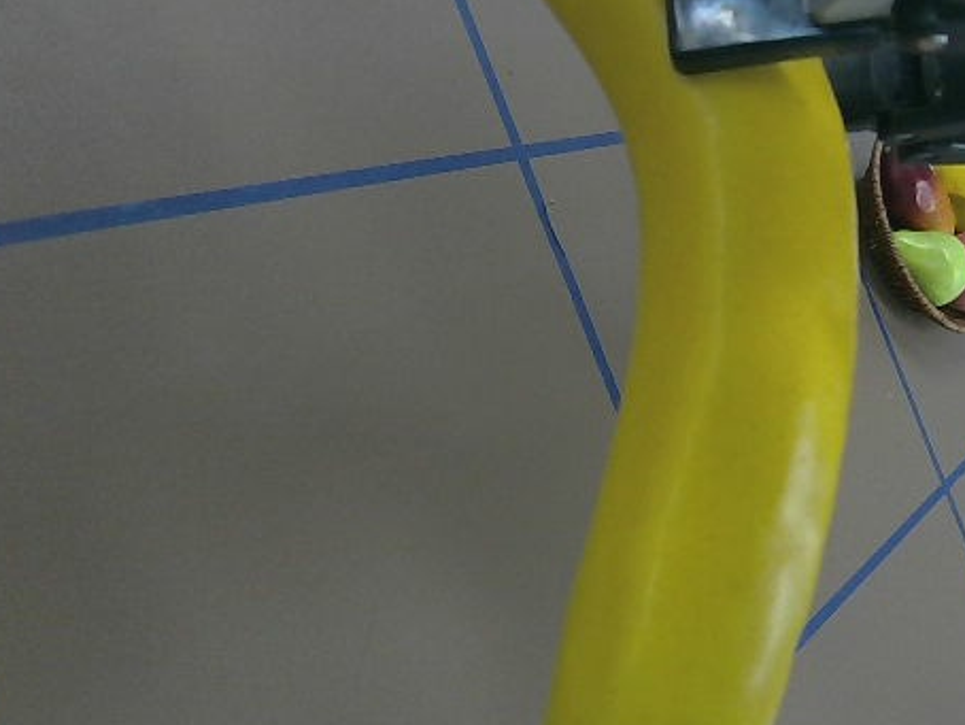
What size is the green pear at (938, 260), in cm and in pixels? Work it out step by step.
True size ≈ 7.1 cm
Endpoints: (922, 233), (959, 295)
Size in pixels = √((959 - 922)² + (295 - 233)²) = 72 px
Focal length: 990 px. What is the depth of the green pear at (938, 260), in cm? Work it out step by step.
Distance = focal length × true size / size in pixels = 990 × 7.1 / 72 = 97.6 cm
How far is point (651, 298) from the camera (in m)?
0.189
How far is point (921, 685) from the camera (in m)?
0.829
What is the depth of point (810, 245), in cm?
18.0
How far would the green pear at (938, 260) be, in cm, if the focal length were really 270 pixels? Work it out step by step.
Distance = focal length × true size / size in pixels = 270 × 7.1 / 72 = 26.6 cm
